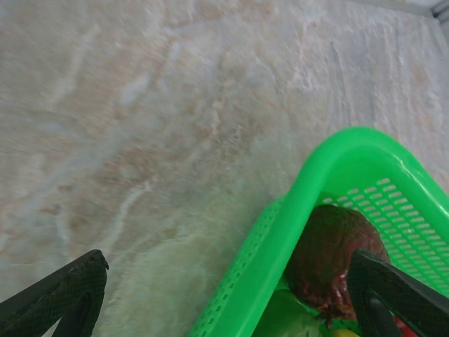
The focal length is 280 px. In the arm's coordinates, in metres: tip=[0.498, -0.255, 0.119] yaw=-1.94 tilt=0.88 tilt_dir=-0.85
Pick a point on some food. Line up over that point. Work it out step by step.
Food: pixel (335, 231)
Spot straight below the gripper: (149, 256)
Gap right in the image ≈ 0.110 m
Gap up in the image ≈ 0.016 m
Image right, in the arm's axes = (cos(yaw), sin(yaw)) = (cos(-1.94), sin(-1.94)) = (-0.361, -0.933)
Image up, in the arm's axes = (-sin(yaw), cos(yaw)) = (0.933, -0.361)
Move = gap right × image right + gap up × image up = 0.110 × (-0.361, -0.933) + 0.016 × (0.933, -0.361) = (-0.025, -0.108) m
Goal = tip + move = (0.498, -0.255) + (-0.025, -0.108) = (0.473, -0.363) m
Distance to move = √((-0.025)² + (-0.108)²) = 0.111 m
Lined up before moving (within 0.02 m)? 0.111 ≥ 0.02, so no
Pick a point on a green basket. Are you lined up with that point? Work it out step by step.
Green basket: pixel (360, 171)
Spot straight below the gripper: (149, 256)
Gap right in the image ≈ 0.120 m
Gap up in the image ≈ 0.055 m
Image right, in the arm's axes = (cos(yaw), sin(yaw)) = (cos(-1.94), sin(-1.94)) = (-0.361, -0.933)
Image up, in the arm's axes = (-sin(yaw), cos(yaw)) = (0.933, -0.361)
Move = gap right × image right + gap up × image up = 0.120 × (-0.361, -0.933) + 0.055 × (0.933, -0.361) = (0.008, -0.132) m
Goal = tip + move = (0.498, -0.255) + (0.008, -0.132) = (0.506, -0.387) m
Distance to move = √(0.008² + (-0.132)²) = 0.132 m
Lined up (within 0.02 m)? 0.132 ≥ 0.02, so no
